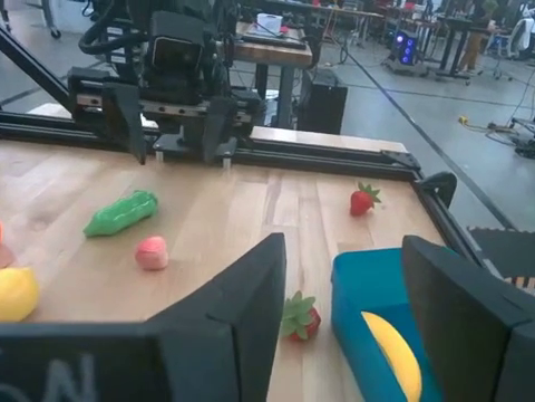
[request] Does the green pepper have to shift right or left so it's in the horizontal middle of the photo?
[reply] Right.
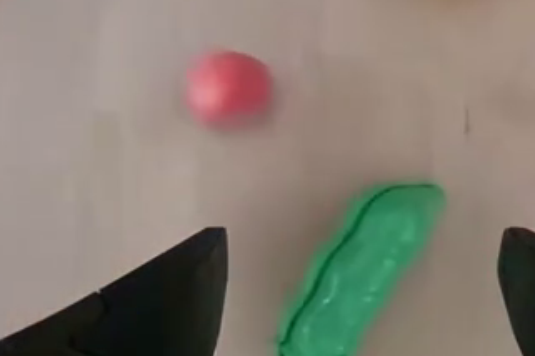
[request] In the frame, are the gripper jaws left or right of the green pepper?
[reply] Left.
